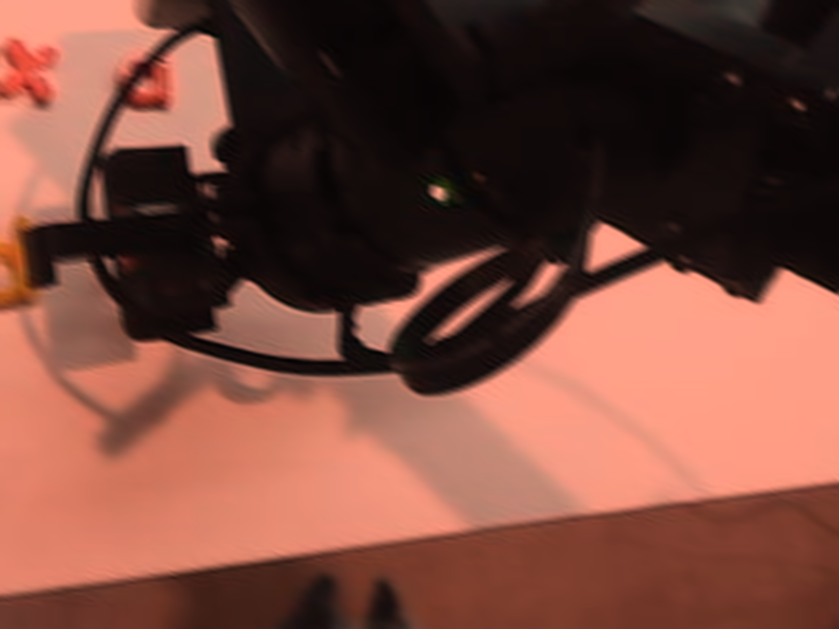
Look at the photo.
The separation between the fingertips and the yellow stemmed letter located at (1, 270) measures 38 centimeters.
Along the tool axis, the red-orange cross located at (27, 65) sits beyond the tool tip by 36 centimeters.
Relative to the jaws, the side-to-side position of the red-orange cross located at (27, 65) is 17 centimeters left.
